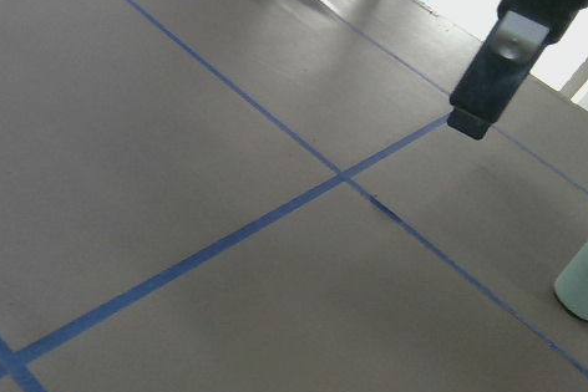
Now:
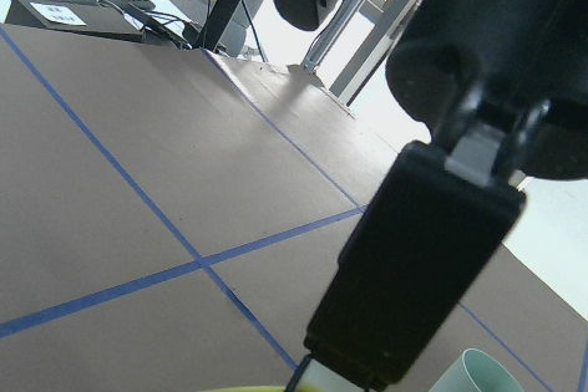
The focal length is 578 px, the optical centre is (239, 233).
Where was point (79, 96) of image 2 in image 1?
[197, 39]
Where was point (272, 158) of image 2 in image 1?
[374, 69]
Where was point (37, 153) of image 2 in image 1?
[184, 98]
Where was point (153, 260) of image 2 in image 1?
[304, 179]
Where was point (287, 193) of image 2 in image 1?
[396, 101]
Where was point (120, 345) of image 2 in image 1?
[301, 253]
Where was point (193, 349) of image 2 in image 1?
[358, 250]
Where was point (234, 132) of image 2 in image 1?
[334, 50]
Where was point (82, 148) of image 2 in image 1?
[216, 88]
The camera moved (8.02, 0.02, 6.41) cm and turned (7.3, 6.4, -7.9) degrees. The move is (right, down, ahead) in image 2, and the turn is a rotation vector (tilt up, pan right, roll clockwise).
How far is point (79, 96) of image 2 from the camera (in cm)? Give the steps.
Match in image 1: (197, 39)
Lens distortion: small
Without the rotation = (197, 39) rotated by (-7.3, -6.4, 7.9) degrees = (156, 108)
Shift in x = 156 − 79 = 77 px
Pixels from centre = 156 − 239 = -83 px
Depth = (focal length × move right − pixels from centre × move ahead) / shift = (578 × 8.02 − (-83) × 6.41) / 77 = (4635.56 − (-532.03)) / 77 = 5167.59 / 77 = 67.1 cm
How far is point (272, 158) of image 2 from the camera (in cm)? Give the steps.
Match in image 1: (374, 69)
Lens distortion: small
Without the rotation = (374, 69) rotated by (-7.3, -6.4, 7.9) degrees = (320, 163)
Shift in x = 320 − 272 = 48 px
Pixels from centre = 320 − 239 = 81 px
Depth = (focal length × move right − pixels from centre × move ahead) / shift = (578 × 8.02 − 81 × 6.41) / 48 = (4635.56 − 519.21) / 48 = 4116.35 / 48 = 85.8 cm
